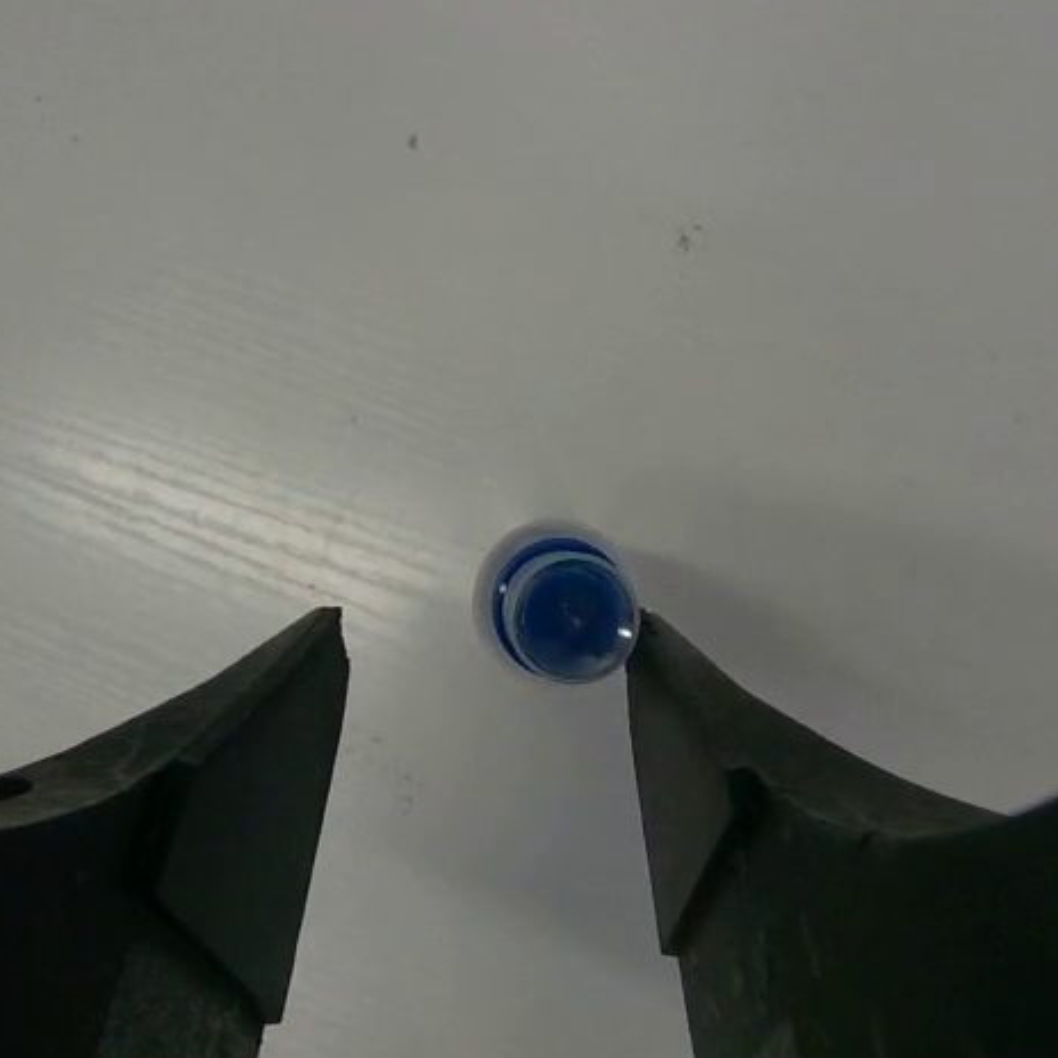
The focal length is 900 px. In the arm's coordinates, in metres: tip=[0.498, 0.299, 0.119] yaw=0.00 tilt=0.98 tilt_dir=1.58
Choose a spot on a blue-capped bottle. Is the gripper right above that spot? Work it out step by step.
Blue-capped bottle: at (555, 603)
Where the gripper would land: (482, 632)
Gap right in the picture: about 0.012 m
Gap up in the picture: about 0.005 m
Picture right, in the arm's axes = (cos(yaw), sin(yaw)) = (cos(0.00), sin(0.00)) = (1.000, 0.000)
Picture up, in the arm's axes = (-sin(yaw), cos(yaw)) = (0.000, 1.000)
Move = gap right * picture right + gap up * picture up = 0.012 * (1.000, 0.000) + 0.005 * (0.000, 1.000) = (0.012, 0.005) m
New position = tip + move = (0.498, 0.299) + (0.012, 0.005) = (0.510, 0.304) m
Distance to move = sqrt(0.012^2 + 0.005^2) = 0.013 m
Lined up (within 0.02 m)? 0.013 < 0.02, so yes
